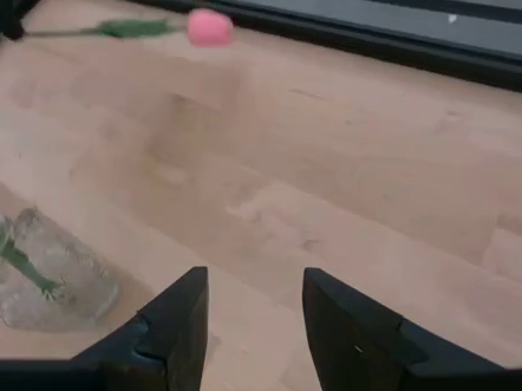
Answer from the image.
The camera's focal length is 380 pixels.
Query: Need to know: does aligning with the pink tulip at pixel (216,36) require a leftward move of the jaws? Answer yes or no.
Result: Yes
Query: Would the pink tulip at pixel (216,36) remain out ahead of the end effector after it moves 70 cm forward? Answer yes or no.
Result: No
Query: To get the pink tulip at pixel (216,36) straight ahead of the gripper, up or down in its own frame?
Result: Up
